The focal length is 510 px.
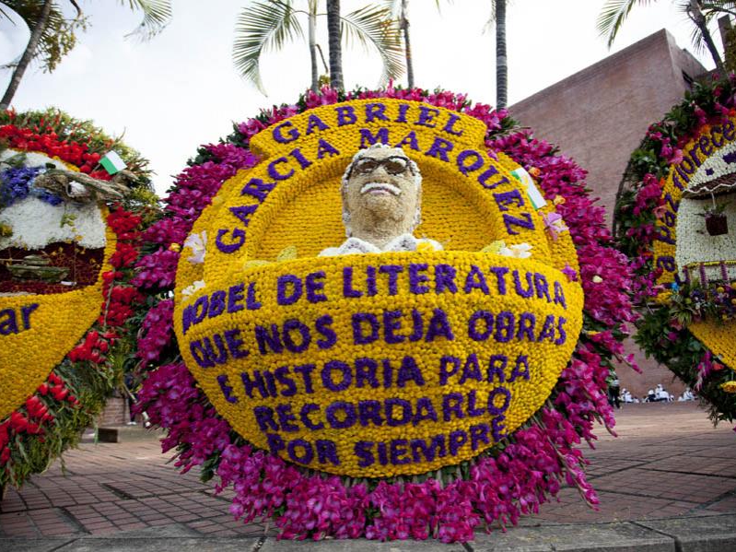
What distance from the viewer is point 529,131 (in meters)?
3.79

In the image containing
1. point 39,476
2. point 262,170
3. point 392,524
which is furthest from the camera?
point 39,476

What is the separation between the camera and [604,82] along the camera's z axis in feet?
49.5

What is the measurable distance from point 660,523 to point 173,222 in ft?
11.1

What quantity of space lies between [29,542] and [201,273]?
1.68 metres

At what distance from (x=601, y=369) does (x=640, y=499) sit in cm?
95

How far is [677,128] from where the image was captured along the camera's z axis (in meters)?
4.09

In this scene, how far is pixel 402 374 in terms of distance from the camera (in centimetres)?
249

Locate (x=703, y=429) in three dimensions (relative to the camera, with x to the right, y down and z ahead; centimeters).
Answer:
(446, 205, 668)

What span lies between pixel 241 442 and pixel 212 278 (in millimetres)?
961

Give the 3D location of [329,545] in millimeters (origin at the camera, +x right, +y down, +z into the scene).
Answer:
(-180, 1259, 2401)

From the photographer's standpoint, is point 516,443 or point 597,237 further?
point 597,237

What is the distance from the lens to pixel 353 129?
3641 mm

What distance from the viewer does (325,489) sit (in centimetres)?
255

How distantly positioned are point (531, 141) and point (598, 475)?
2680 mm

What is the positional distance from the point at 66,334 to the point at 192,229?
998 millimetres

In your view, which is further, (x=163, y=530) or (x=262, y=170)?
(x=262, y=170)

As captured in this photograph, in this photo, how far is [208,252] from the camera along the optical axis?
3203 millimetres

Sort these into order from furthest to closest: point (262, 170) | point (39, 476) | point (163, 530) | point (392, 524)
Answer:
point (39, 476), point (262, 170), point (163, 530), point (392, 524)

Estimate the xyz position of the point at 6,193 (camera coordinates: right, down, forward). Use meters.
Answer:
(-2.42, -0.56, 3.51)

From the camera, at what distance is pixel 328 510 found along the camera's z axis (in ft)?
8.17

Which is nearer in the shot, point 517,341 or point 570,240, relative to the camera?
point 517,341

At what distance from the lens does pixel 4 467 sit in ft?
9.77
